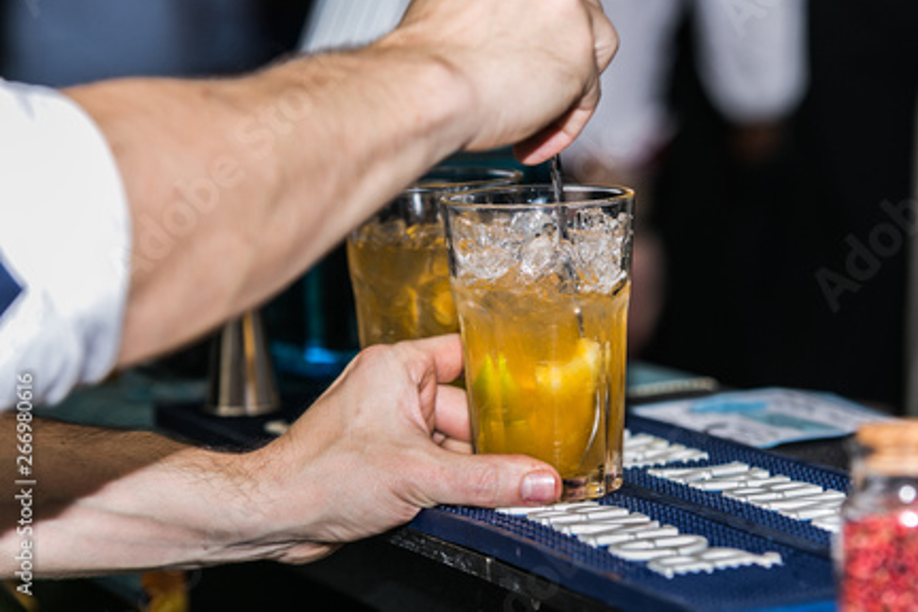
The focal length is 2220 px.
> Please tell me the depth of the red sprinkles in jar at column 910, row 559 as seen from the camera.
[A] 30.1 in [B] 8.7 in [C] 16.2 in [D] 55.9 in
[A]
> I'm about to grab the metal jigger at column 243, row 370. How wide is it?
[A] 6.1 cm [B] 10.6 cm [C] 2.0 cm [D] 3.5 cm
[D]
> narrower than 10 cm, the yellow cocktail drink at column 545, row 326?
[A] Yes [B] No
[A]
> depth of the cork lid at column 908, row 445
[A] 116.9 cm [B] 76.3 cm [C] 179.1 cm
[B]
